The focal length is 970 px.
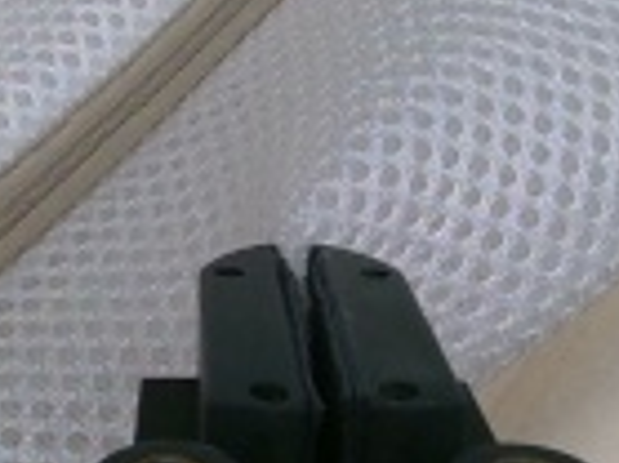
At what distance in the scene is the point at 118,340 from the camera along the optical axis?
102 millimetres

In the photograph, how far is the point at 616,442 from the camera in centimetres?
14.1

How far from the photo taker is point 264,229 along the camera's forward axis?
0.107 metres

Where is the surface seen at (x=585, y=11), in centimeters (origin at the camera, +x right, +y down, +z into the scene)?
(3.3, -2.6, 12.2)

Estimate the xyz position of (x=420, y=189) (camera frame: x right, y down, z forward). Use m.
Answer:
(0.012, -0.004, 0.107)

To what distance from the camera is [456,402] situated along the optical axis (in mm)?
78

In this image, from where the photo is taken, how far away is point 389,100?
0.112m

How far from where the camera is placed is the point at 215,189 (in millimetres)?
113

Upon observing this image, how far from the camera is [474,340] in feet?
0.345

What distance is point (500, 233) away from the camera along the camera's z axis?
0.107 metres

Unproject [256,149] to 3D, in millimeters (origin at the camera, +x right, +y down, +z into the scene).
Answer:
(-7, -9, 115)

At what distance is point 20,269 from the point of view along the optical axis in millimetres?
105
